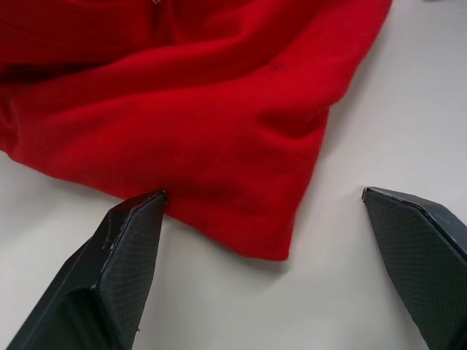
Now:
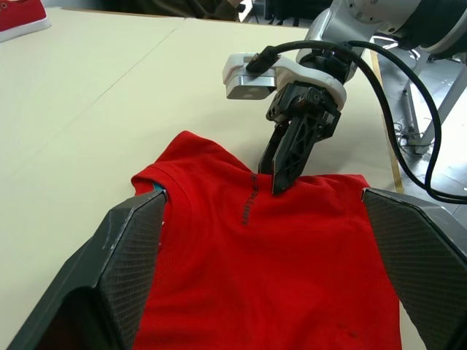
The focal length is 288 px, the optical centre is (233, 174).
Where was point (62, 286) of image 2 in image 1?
on the gripper
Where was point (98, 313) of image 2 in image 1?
on the gripper
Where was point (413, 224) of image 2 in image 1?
on the gripper
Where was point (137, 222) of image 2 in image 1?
on the gripper
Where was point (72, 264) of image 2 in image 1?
on the gripper
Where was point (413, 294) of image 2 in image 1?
on the gripper
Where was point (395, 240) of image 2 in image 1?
on the gripper
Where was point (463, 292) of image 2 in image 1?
on the gripper
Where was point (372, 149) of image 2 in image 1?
out of view
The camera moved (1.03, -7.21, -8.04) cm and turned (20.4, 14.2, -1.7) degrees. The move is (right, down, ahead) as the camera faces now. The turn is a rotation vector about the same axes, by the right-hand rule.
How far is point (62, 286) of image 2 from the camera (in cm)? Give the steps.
Match in image 1: it moves with the camera, so can't triangulate
Estimated depth ≈ 5.7 cm
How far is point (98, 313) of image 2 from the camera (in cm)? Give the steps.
Match in image 1: it moves with the camera, so can't triangulate
Estimated depth ≈ 5.8 cm
